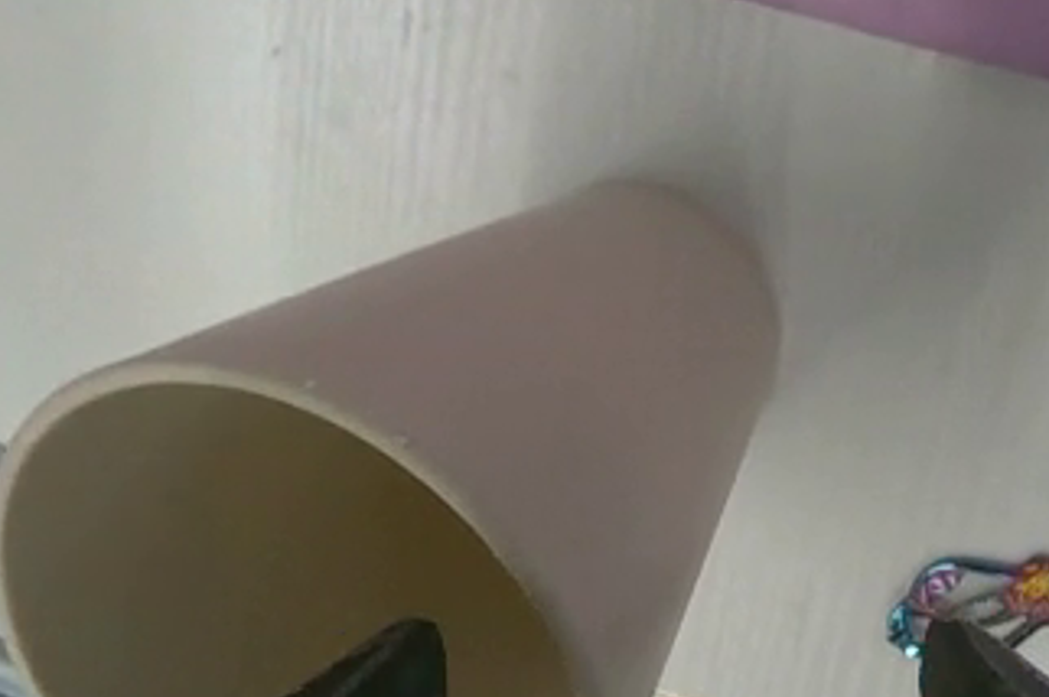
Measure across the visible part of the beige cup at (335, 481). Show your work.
True size: about 8.0 cm
Endpoints: (83, 381), (679, 619)
Size in pixels = sqrt((679 - 83)^2 + (619 - 381)^2) = 642 px
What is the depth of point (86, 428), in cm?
15.5
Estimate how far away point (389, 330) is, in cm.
15.7
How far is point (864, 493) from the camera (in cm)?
26.5
